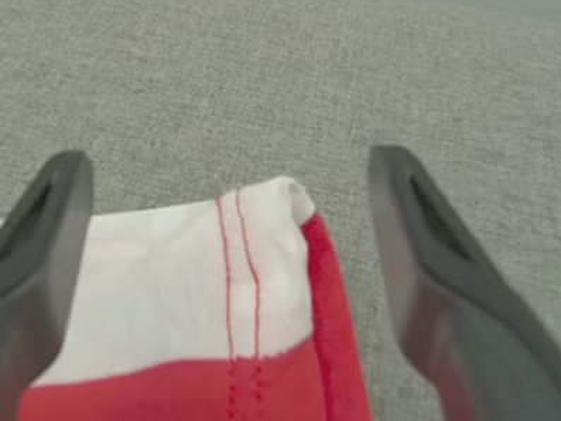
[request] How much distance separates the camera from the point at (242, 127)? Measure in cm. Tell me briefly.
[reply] The camera is 18.2 centimeters from the point at (242, 127).
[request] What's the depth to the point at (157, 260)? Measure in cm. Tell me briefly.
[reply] Somewhere near 13.5 centimeters.
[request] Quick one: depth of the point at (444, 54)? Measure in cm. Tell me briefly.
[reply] The point at (444, 54) sits about 20.9 centimeters away.
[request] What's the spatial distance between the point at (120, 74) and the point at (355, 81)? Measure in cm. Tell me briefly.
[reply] About 6.6 centimeters apart.
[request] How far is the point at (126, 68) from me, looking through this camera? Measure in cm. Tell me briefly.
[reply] It's roughly 19.1 centimeters from the lens.
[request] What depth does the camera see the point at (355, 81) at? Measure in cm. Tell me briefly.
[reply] Close to 19.7 centimeters.
